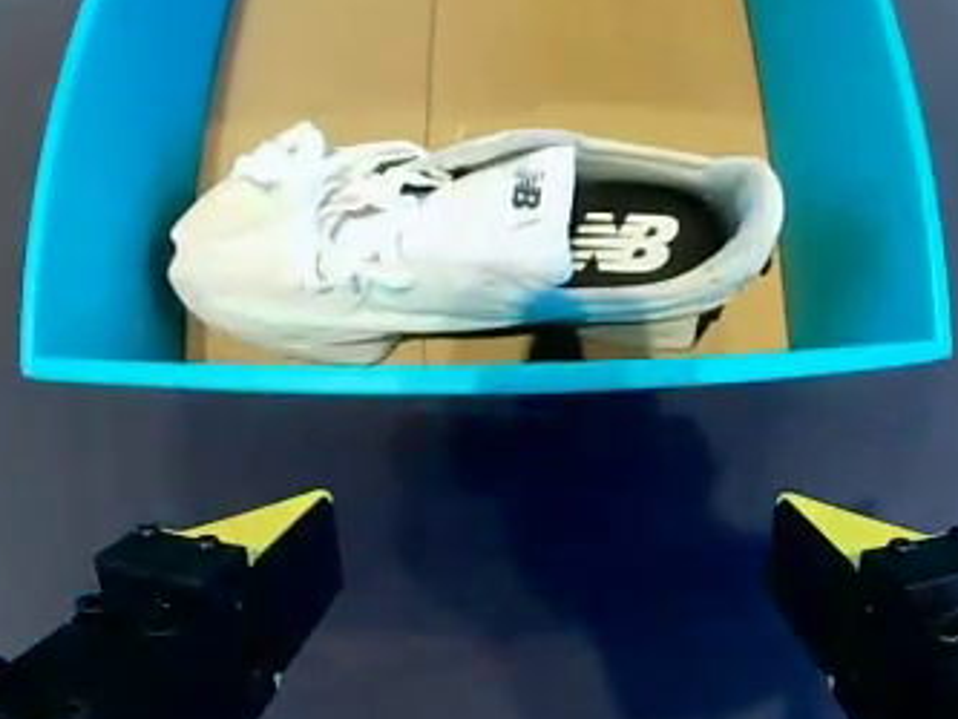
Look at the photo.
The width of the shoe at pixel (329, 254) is 7.6 cm.
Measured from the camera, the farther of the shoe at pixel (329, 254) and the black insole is the black insole.
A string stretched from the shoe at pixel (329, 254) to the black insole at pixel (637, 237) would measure 14.2 cm.
